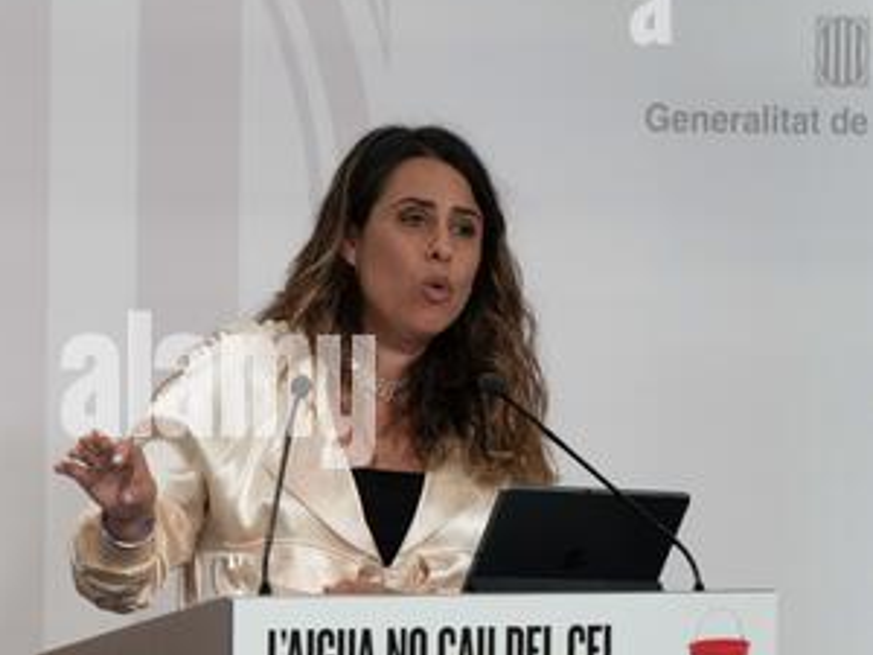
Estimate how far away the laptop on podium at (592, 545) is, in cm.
523.4
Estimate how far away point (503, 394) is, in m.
5.273
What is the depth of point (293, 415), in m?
6.453
